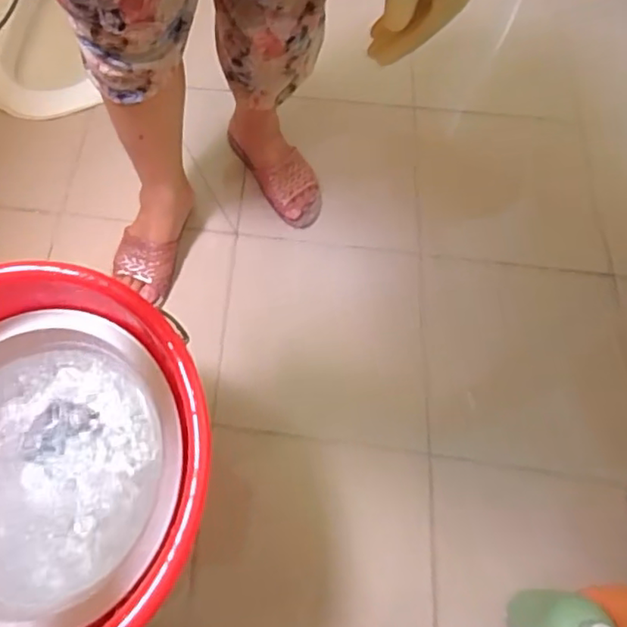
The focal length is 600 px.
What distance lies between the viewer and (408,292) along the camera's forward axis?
99.6 cm

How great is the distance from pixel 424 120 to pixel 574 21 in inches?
16.66

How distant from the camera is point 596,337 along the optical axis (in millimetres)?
1013

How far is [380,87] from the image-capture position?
1121 millimetres

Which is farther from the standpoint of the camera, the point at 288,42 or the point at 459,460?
the point at 459,460

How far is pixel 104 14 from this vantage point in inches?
21.89

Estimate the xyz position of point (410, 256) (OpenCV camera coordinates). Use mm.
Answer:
(153, -103, 1025)

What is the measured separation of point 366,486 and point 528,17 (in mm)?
1021

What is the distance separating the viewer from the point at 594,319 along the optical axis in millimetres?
1019

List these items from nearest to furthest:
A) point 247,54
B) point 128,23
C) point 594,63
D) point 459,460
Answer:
point 128,23 → point 247,54 → point 459,460 → point 594,63

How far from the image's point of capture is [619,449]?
0.972 metres

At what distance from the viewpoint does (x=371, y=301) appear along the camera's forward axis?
1007 mm

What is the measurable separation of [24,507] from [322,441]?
0.431 meters

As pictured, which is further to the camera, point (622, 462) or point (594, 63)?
point (594, 63)

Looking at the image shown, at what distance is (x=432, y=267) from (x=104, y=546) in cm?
62.2

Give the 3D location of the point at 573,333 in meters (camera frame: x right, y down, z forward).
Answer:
(0.390, 0.015, 1.026)

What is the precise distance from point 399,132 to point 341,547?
2.224 feet

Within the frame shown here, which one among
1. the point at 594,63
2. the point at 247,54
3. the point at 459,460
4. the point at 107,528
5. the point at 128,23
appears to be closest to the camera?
the point at 128,23

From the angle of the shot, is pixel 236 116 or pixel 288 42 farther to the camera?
pixel 236 116

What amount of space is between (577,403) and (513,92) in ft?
2.085

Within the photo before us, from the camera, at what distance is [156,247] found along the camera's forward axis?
0.909 m

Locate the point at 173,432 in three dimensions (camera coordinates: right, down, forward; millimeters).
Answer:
(-142, 110, 616)

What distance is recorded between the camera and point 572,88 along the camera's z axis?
3.949 feet
